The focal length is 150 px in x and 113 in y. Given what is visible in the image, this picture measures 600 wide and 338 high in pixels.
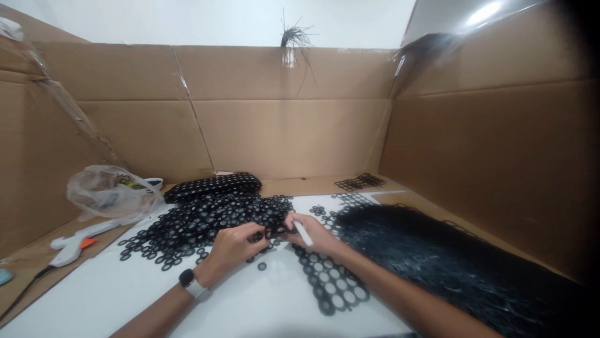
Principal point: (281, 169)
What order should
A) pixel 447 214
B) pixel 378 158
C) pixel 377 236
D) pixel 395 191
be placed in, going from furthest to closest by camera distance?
1. pixel 378 158
2. pixel 395 191
3. pixel 447 214
4. pixel 377 236

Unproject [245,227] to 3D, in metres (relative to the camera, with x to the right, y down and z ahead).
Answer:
(-0.079, 0.169, 0.327)

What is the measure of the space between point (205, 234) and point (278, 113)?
580 millimetres

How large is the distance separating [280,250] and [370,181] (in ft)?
1.92

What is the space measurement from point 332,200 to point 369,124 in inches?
17.66

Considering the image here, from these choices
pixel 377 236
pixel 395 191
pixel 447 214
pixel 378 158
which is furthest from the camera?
pixel 378 158

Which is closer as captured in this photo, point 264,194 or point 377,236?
point 377,236

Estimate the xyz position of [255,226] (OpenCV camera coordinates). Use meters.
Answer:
(-0.059, 0.171, 0.334)

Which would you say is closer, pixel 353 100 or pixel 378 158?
pixel 353 100

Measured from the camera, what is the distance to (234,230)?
312 millimetres

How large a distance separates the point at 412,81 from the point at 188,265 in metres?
0.94

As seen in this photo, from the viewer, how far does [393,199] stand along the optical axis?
1.883 ft

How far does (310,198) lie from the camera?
0.59m

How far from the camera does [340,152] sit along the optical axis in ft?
2.30

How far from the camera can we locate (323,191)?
643 millimetres

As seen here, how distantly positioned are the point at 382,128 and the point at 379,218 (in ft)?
1.60

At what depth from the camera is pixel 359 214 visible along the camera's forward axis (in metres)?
0.48

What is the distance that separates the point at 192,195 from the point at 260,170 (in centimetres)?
30.4

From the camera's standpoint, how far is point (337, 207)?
0.53 m

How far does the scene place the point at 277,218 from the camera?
462 mm

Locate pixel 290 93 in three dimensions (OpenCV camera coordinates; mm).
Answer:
(31, -358, 529)

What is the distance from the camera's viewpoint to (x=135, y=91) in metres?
0.46
